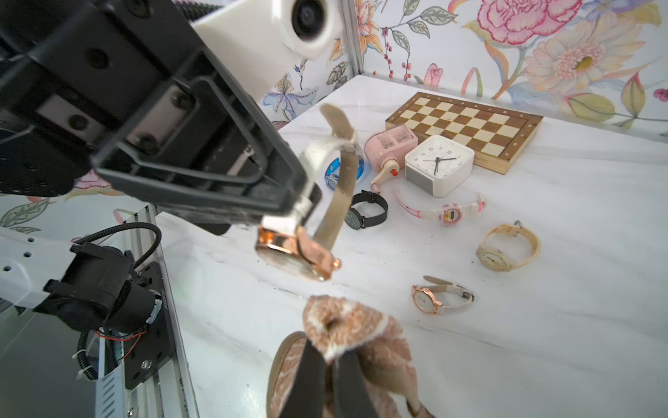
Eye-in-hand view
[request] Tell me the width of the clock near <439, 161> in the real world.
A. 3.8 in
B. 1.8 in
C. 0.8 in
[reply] A. 3.8 in
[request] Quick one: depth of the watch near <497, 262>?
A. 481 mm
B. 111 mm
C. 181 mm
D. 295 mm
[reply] D. 295 mm
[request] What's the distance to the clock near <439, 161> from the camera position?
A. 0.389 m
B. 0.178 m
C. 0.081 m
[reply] A. 0.389 m
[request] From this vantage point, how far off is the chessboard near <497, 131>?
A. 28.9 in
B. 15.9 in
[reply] B. 15.9 in
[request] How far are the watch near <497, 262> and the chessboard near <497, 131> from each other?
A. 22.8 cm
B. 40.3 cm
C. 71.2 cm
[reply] A. 22.8 cm
